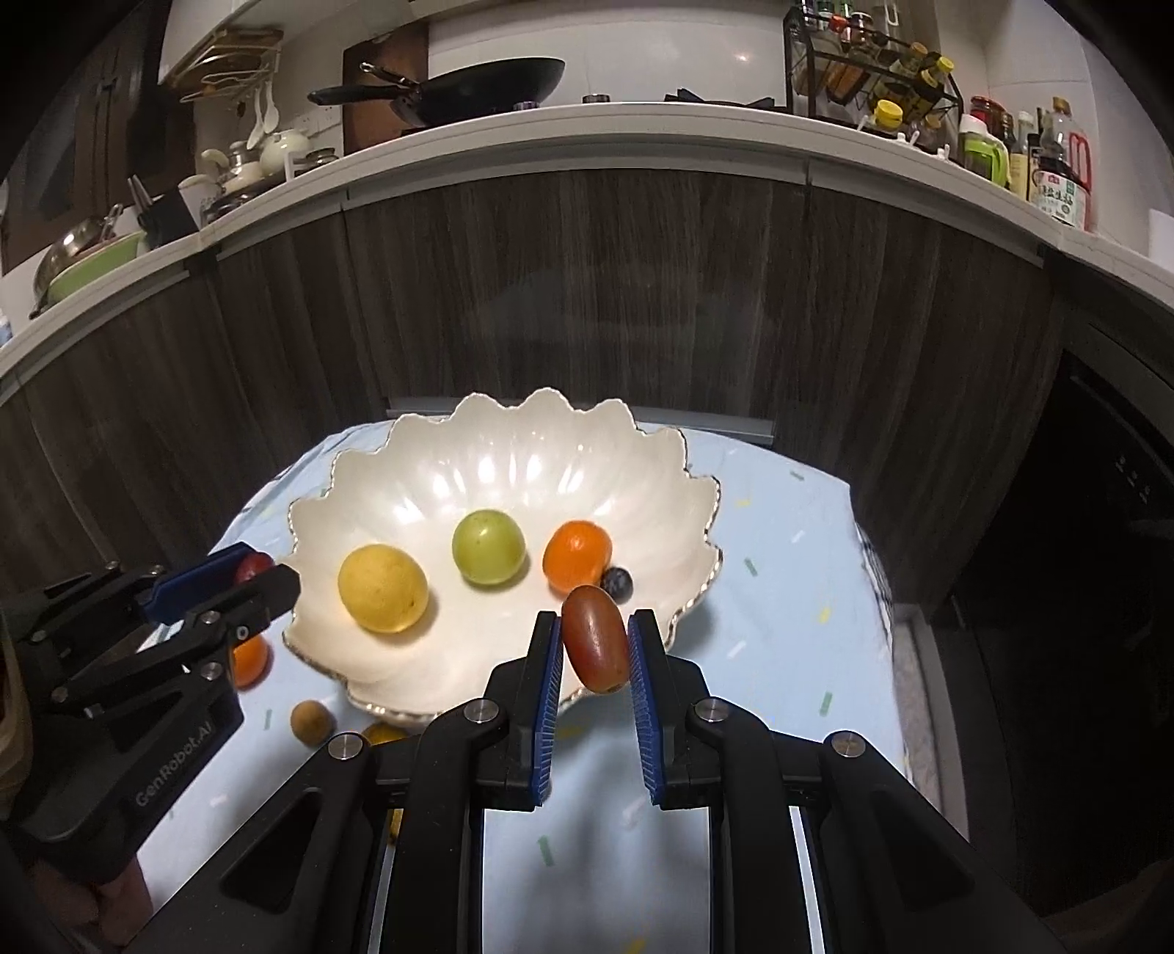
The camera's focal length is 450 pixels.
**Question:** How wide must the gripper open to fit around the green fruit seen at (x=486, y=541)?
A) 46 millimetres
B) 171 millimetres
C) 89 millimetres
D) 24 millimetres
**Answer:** A

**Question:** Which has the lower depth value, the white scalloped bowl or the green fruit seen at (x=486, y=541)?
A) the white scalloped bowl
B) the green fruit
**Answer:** B

